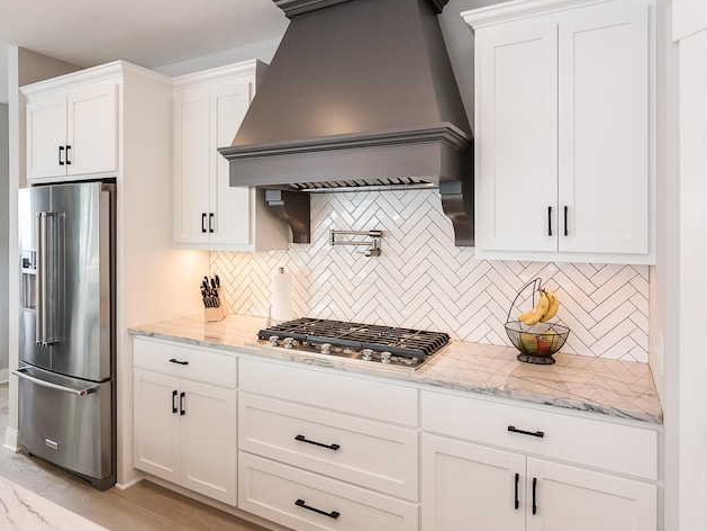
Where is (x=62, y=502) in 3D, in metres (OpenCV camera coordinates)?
(-1.62, 1.31, 2.59)

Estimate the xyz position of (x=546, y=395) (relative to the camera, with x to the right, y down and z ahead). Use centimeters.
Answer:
(68, 46, 166)

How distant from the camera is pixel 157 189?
9.51 feet

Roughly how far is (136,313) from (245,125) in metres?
1.31

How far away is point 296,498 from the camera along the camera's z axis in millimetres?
2195

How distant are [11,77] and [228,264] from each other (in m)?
1.98

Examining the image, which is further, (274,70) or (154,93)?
(154,93)

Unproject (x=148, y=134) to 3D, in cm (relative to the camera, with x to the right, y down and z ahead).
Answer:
(-125, -80, 283)

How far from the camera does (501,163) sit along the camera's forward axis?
6.54 ft

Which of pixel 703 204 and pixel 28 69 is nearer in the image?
pixel 703 204

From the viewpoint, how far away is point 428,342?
2.19 metres

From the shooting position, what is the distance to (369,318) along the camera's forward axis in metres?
2.71

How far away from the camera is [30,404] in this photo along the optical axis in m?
3.02

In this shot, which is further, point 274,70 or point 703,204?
point 274,70

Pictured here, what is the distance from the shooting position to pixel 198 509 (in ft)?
8.38

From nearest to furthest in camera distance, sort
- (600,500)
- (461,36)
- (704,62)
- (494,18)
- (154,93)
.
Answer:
1. (704,62)
2. (600,500)
3. (494,18)
4. (461,36)
5. (154,93)

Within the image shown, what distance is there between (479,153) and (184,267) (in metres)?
2.06

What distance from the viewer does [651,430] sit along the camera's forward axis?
1.52 metres

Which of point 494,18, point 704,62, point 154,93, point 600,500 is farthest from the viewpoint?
point 154,93

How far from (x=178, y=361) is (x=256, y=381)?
22.1 inches

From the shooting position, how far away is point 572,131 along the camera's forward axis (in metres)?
1.86

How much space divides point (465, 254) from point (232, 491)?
67.3 inches

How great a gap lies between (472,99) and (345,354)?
1.43m
